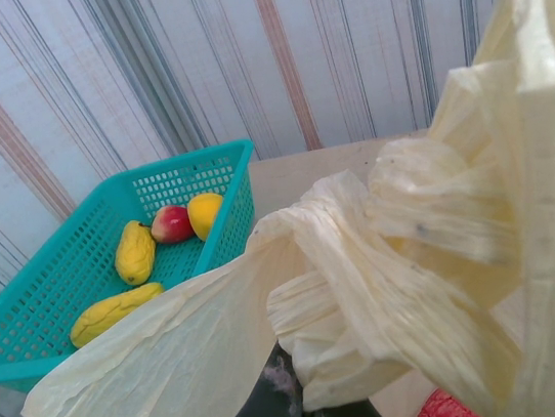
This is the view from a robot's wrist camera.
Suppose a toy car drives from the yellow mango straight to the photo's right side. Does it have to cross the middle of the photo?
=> yes
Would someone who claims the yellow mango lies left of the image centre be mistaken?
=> no
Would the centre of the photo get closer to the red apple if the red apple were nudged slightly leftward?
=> no
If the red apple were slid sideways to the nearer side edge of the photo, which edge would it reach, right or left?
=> left
